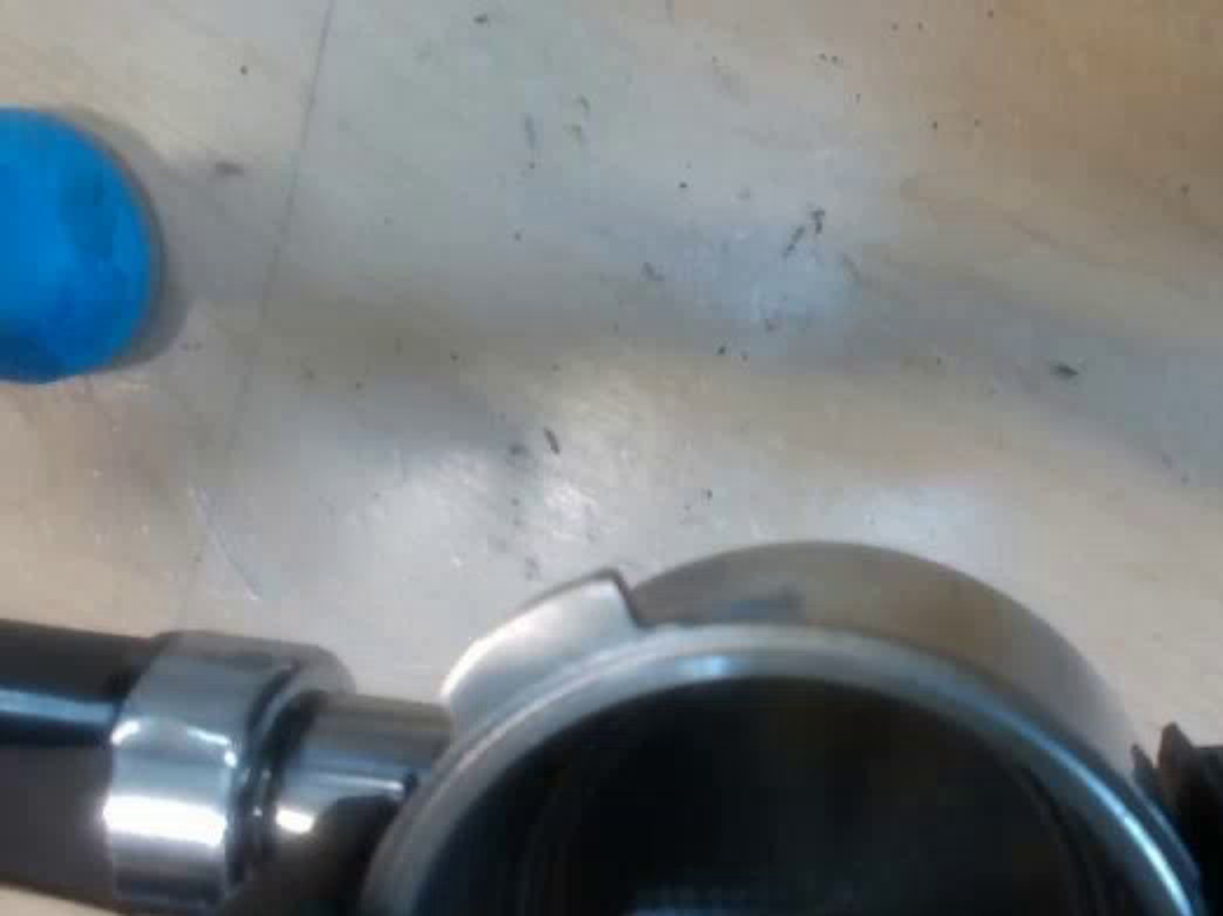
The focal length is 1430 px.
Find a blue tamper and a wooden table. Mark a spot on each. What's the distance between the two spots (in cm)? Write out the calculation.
Blue tamper: pixel (71, 247), depth ≈ 25.6 cm
Wooden table: pixel (938, 308), depth ≈ 26.0 cm
Offset across the image ≈ 15.5 cm
Depth offset = 26.0 − 25.6 = 0.4 cm
Distance = √(offset across the image² + depth offset²) = √(15.5² + 0.4²) = 15.5 cm
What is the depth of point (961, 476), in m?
0.268
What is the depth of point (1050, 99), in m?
0.248
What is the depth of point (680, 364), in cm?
26.8
